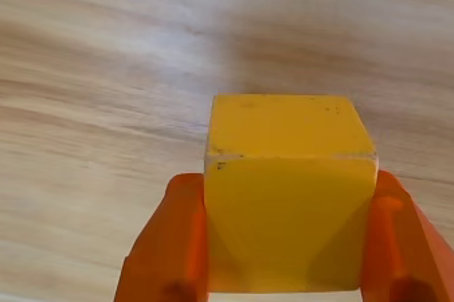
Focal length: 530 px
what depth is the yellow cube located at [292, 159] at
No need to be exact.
about 12 centimeters
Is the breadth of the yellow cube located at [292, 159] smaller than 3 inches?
yes
